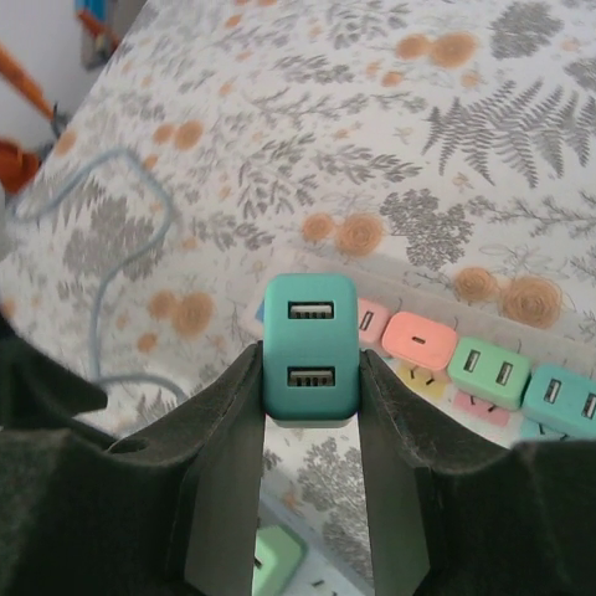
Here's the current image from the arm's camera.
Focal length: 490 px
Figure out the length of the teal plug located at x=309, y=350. 1.7 in or so.
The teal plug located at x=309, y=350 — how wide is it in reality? 1.0 in, roughly.
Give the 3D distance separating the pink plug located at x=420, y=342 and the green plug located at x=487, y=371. roughly 1.7 in
